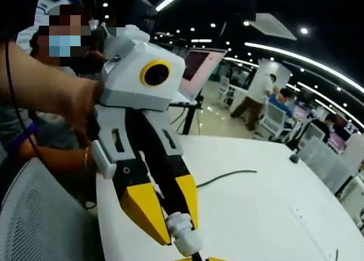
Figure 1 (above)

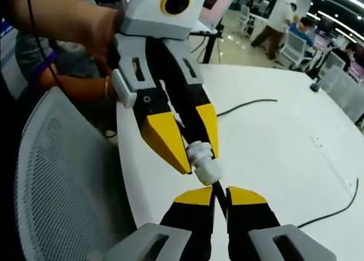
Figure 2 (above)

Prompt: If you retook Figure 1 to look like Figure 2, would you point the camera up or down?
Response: Down.

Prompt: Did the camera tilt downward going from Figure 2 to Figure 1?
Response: No.

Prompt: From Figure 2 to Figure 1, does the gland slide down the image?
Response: Yes.

